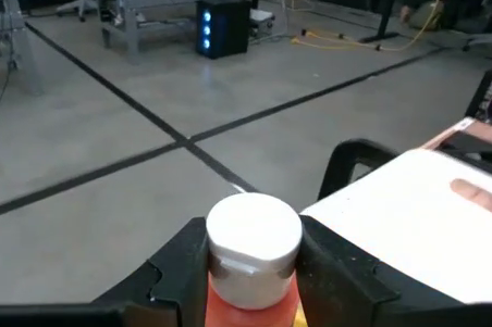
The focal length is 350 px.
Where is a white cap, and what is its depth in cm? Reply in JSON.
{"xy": [253, 223], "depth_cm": 9.6}
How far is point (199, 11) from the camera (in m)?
3.22
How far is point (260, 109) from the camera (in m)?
2.57
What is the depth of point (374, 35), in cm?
425.5
